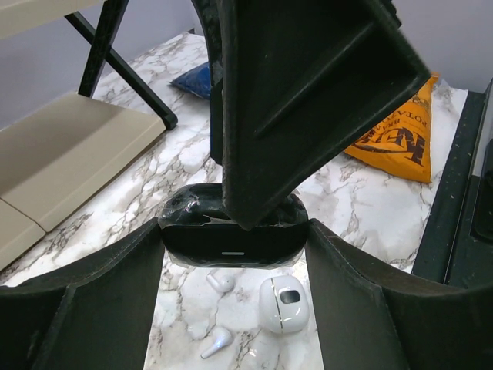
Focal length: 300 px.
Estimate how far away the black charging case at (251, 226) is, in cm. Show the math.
Real size ≈ 6.4 cm
Edges: (158, 224), (308, 228)
Size in pixels = √((308 − 158)² + (228 − 224)²) = 150 px
Distance = focal length × real size ÷ size in pixels = 300 × 6.4 ÷ 150 = 12.8 cm
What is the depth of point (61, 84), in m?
0.61
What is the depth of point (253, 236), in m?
0.12
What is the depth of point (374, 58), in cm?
9.2
